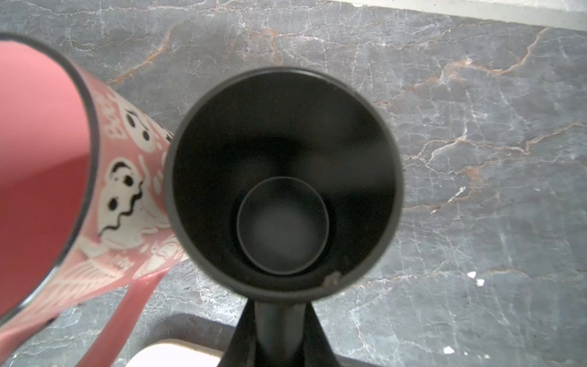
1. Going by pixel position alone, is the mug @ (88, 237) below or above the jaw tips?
Above.
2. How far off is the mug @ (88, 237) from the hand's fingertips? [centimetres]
~7.4 cm.
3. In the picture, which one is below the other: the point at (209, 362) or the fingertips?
The point at (209, 362).
